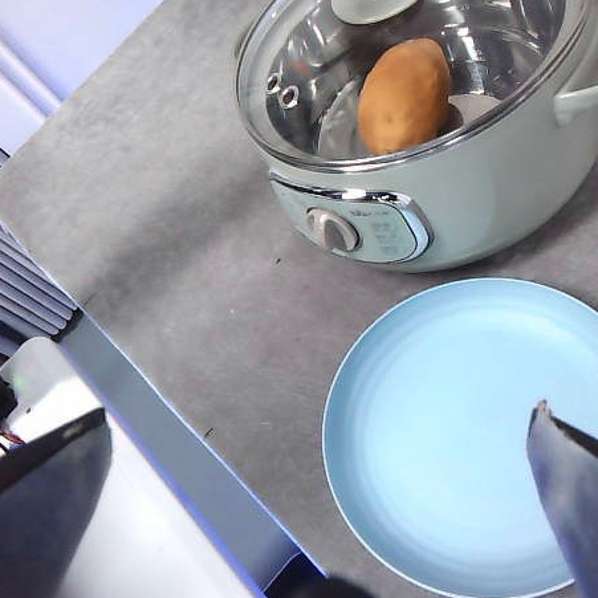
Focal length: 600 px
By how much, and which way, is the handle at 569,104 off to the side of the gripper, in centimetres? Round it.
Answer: 14 centimetres to the right
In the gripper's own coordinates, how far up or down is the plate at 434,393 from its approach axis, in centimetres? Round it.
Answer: 13 centimetres down
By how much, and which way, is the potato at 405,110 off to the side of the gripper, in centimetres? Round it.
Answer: 6 centimetres to the right
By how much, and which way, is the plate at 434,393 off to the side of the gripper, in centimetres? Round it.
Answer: 8 centimetres to the right
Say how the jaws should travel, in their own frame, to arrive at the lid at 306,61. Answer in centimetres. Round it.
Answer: 1 centimetre to the left, 8 centimetres up, 39 centimetres forward
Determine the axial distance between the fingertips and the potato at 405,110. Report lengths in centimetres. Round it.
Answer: 32 centimetres
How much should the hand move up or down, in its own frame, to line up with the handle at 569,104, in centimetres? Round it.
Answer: 6 centimetres up
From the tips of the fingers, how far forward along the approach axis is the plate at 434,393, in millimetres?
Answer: 241 millimetres
